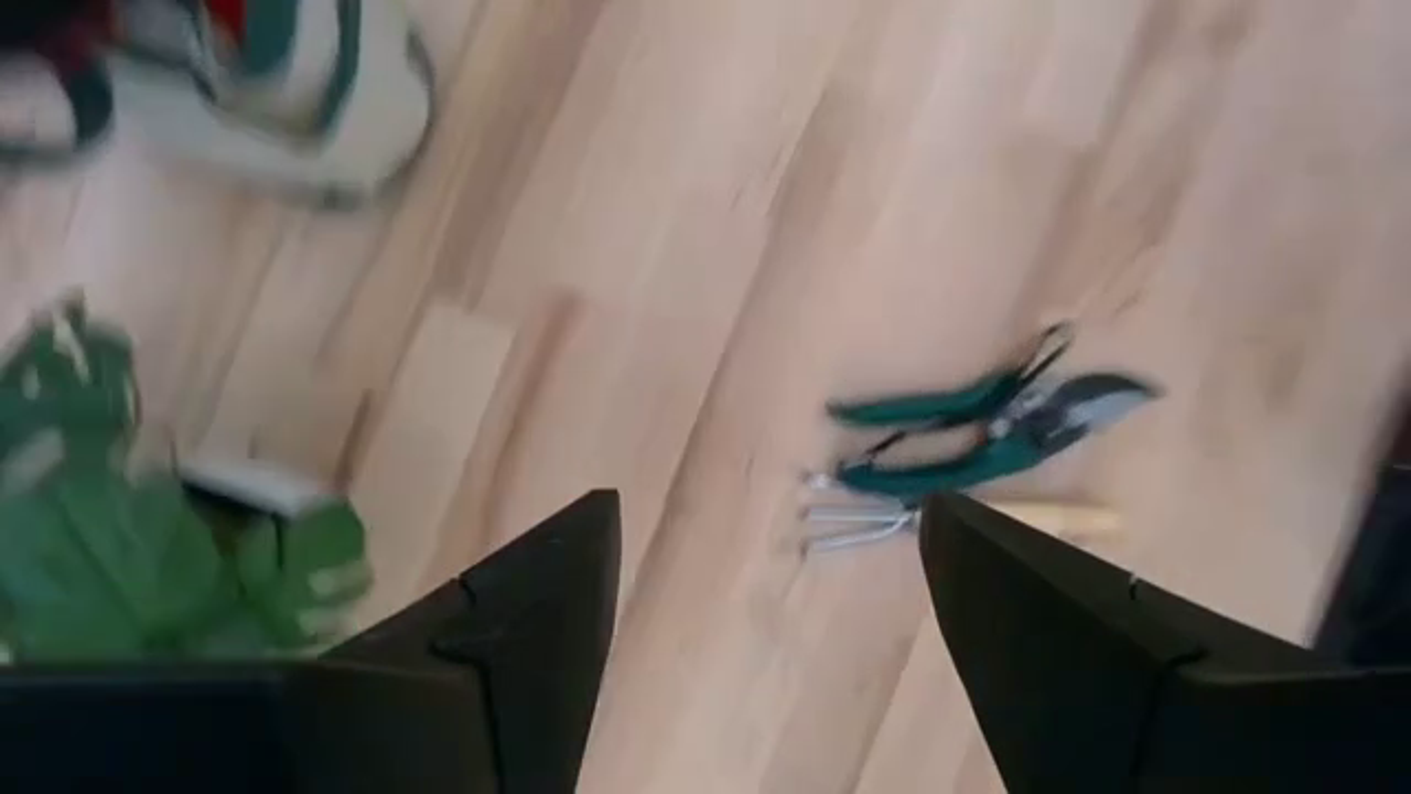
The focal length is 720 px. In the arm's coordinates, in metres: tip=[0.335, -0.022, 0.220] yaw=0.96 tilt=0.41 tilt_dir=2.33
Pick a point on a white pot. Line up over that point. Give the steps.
White pot: at (248, 484)
Going straight down, the gripper lands at: (693, 471)
Offset right in the image: about -0.173 m
Offset up in the image: about -0.002 m
Image right, in the arm's axes = (cos(yaw), sin(yaw)) = (cos(0.96), sin(0.96)) = (0.574, 0.819)
Image up, in the arm's axes = (-sin(yaw), cos(yaw)) = (-0.819, 0.574)
Move = offset right * image right + offset up * image up = -0.173 * (0.574, 0.819) + (-0.002) * (-0.819, 0.574) = (-0.098, -0.143) m
Goal = tip + move = (0.335, -0.022) + (-0.098, -0.143) = (0.237, -0.165) m
Distance to move = sqrt((-0.098)^2 + (-0.143)^2) = 0.173 m
Lined up before moving (within 0.02 m)? 0.173 >= 0.02, so no
